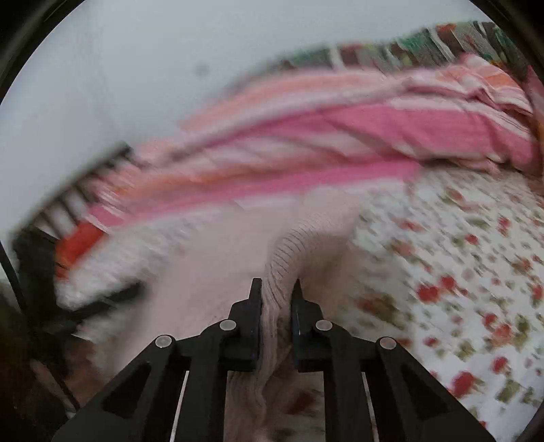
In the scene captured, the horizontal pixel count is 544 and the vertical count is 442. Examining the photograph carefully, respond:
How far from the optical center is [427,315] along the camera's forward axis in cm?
11.8

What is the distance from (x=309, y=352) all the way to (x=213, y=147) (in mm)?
437

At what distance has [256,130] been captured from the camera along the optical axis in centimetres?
35.9

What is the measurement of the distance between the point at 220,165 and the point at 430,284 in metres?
0.426

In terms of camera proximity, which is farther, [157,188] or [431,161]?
[157,188]

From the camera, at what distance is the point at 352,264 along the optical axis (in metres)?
0.193

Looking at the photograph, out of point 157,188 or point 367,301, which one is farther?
point 157,188

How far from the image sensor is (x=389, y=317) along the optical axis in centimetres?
13.4

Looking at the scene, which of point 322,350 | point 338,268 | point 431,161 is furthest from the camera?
point 431,161

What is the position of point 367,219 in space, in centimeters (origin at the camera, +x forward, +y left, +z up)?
(24.6, -11.5, 1.5)

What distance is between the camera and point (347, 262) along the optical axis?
0.197 meters

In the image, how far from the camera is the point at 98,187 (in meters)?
0.664

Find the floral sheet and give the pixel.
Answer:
(459, 255)

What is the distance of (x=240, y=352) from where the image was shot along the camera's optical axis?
0.069 metres

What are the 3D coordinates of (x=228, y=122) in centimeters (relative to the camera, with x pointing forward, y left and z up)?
(36.7, 9.4, 21.7)

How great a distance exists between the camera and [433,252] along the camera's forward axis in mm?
165

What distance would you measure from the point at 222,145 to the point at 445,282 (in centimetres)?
43.4

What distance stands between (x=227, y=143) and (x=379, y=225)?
327mm
